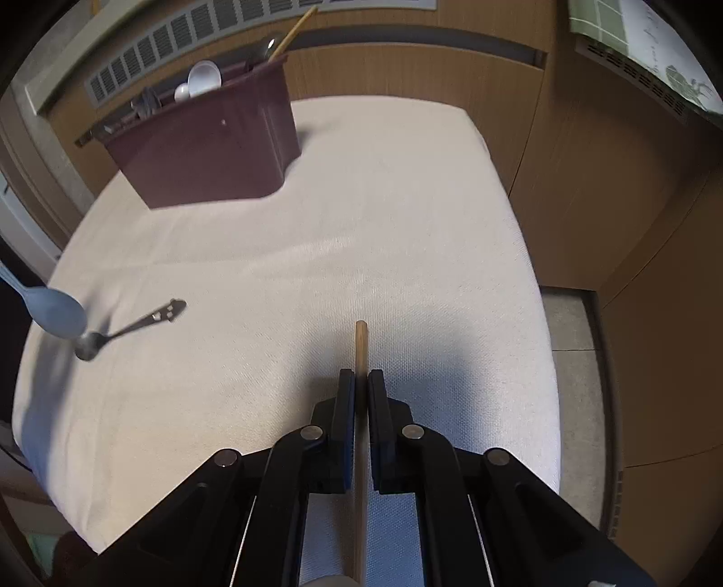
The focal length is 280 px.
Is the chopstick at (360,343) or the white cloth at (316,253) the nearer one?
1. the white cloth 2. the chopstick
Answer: 2.
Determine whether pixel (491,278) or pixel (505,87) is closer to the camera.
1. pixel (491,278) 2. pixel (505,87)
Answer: 1.
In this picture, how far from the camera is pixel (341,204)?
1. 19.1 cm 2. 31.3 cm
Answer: 1.
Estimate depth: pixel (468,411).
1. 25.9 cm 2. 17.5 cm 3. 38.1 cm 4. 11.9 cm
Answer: 4.
